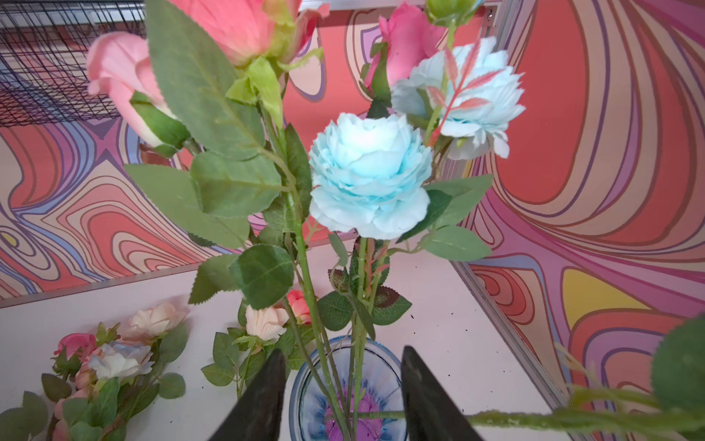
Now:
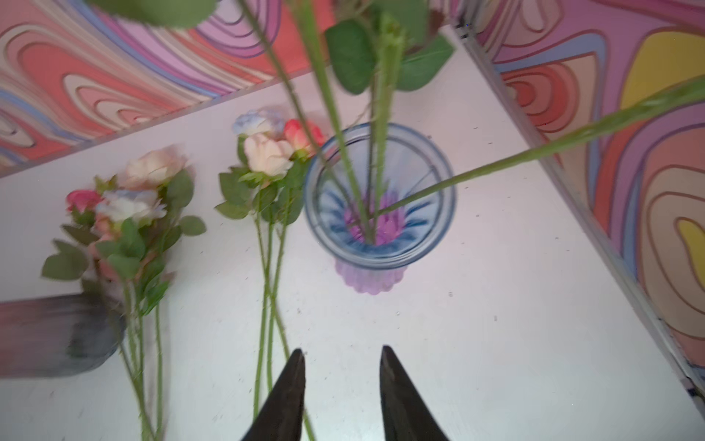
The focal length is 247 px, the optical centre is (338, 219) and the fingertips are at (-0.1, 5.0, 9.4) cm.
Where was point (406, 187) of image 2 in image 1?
[381, 393]
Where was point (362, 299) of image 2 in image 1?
out of view
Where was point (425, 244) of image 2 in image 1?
out of view
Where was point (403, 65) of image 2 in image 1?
[374, 312]
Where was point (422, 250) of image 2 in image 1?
out of view
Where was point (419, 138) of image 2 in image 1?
[391, 356]
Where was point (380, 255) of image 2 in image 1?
out of view
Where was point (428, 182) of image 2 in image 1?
[398, 397]
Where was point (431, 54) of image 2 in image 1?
[396, 305]
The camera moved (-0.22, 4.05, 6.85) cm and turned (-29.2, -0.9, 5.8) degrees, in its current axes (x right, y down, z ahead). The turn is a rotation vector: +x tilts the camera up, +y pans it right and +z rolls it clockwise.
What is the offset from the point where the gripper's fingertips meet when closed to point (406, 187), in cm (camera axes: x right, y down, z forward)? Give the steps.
In image 1: (381, 393)
Lens distortion: small, but non-square pixels can throw off triangulation
Depth ≈ 19.5 cm
Right of the camera = (x - centre x) · depth / focal length = (406 - 338) · 19.5 / 247 = 5.4 cm
Down from the camera = (y - centre y) · depth / focal length = (187 - 219) · 19.5 / 247 = -2.5 cm
From the fingertips = (right, down, depth) - fingertips = (5.4, -2.5, 19.5) - (-0.1, 5.0, 9.4) = (5.5, -7.5, 10.1) cm
Would the fingertips close on that exact spot? no
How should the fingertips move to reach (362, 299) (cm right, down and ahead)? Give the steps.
In image 1: out of view, so can't triangulate
Depth ≈ 35.3 cm
Right of the camera ≈ 3.5 cm
Down from the camera ≈ 10.7 cm
From the fingertips = (right, down, depth) - fingertips = (3.5, 10.7, 35.3) - (-0.1, 5.0, 9.4) = (3.6, 5.7, 25.9) cm
Would the fingertips close on that exact spot? no
